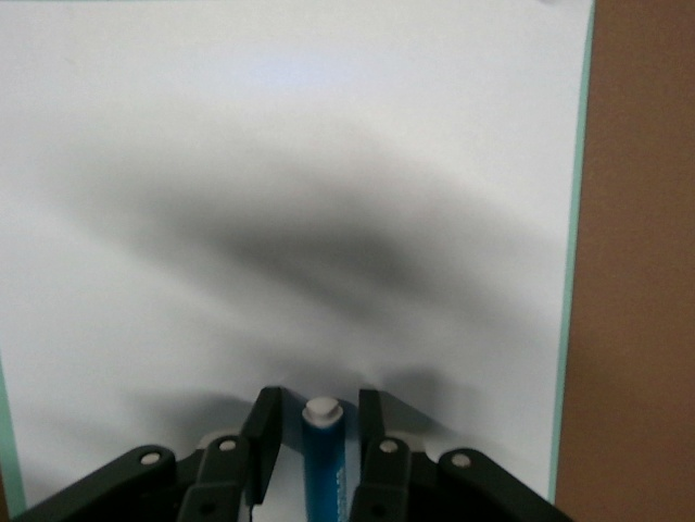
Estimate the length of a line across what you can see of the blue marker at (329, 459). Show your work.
Physical span ≈ 1.5 cm
Opposite edges: (304, 460), (345, 459)
Span in pixels = √((345 - 304)² + (460 - 459)²) = 41 px
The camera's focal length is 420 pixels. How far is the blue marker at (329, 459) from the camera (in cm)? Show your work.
Distance = focal length × physical span / span in pixels = 420 × 1.5 / 41 = 15.4 cm
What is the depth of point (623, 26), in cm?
13.8
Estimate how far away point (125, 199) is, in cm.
14.7
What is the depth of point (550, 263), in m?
0.15
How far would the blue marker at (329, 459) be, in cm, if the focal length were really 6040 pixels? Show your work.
Distance = focal length × physical span / span in pixels = 6040 × 1.5 / 41 = 221.0 cm
